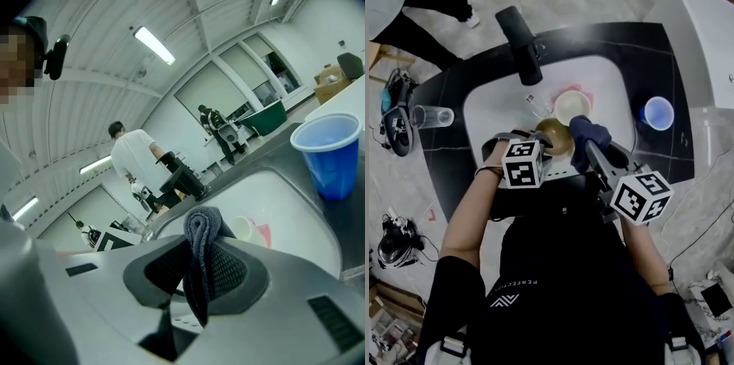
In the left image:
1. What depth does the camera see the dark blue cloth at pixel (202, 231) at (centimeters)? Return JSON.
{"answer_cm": 8}
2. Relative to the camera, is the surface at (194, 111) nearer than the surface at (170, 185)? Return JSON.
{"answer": false}
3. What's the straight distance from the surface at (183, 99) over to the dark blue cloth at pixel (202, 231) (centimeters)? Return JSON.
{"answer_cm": 386}
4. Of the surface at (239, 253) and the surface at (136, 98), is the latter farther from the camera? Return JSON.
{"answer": true}
